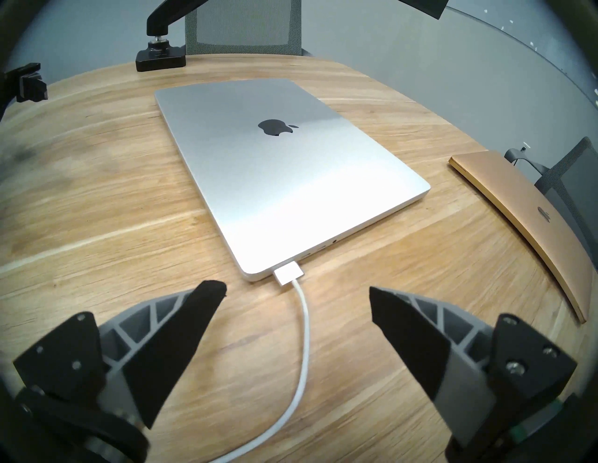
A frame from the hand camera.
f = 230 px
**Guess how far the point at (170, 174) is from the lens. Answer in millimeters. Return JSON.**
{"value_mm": 206}

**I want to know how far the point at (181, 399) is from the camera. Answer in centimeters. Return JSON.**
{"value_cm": 10.4}

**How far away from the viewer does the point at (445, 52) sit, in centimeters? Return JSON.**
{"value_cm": 162.7}

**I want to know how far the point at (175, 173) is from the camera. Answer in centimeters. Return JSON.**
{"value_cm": 20.8}

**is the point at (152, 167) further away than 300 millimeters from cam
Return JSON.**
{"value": false}

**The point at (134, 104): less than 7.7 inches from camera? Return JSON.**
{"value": false}

